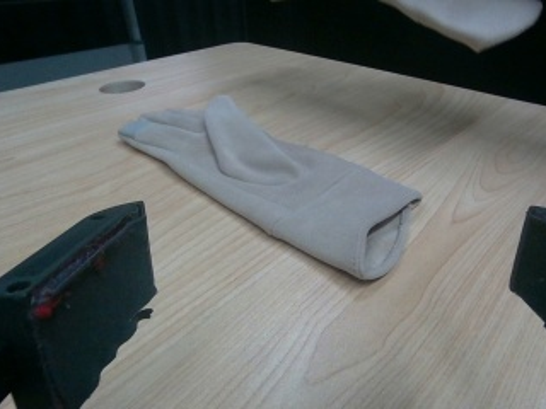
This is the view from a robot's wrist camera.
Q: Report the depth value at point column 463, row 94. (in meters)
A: 0.375 meters.
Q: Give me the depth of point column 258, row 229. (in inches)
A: 8.3 inches.
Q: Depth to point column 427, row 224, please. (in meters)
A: 0.207 meters.
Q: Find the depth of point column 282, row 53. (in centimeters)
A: 54.0 centimeters.
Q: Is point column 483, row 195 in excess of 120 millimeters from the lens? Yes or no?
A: Yes.
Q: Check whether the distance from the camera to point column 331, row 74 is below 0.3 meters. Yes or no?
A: No.
